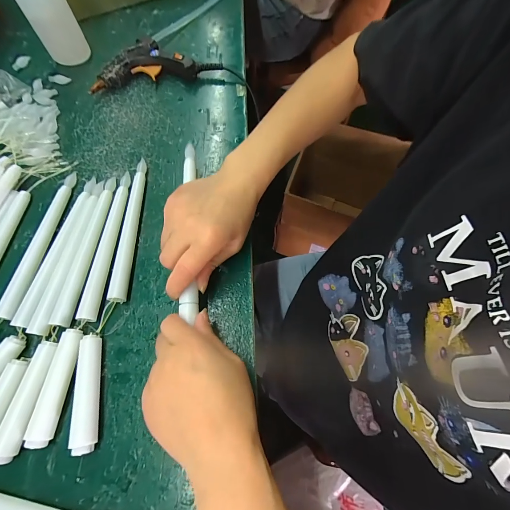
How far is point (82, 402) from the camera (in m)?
0.226
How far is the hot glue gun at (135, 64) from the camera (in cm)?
39.5
